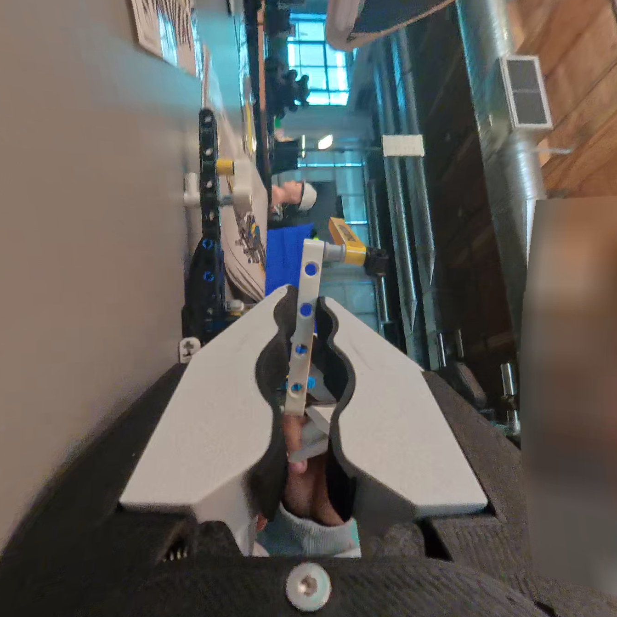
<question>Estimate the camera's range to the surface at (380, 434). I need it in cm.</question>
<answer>7.6 centimeters</answer>
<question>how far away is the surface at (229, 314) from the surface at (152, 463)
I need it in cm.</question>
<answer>12.4 centimeters</answer>
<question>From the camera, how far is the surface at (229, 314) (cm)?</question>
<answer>19.0 centimeters</answer>
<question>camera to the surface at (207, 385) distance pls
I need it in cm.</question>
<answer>8.9 centimeters</answer>
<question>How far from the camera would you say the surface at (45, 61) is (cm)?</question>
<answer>8.1 centimeters</answer>
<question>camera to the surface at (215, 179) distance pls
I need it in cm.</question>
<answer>18.8 centimeters</answer>
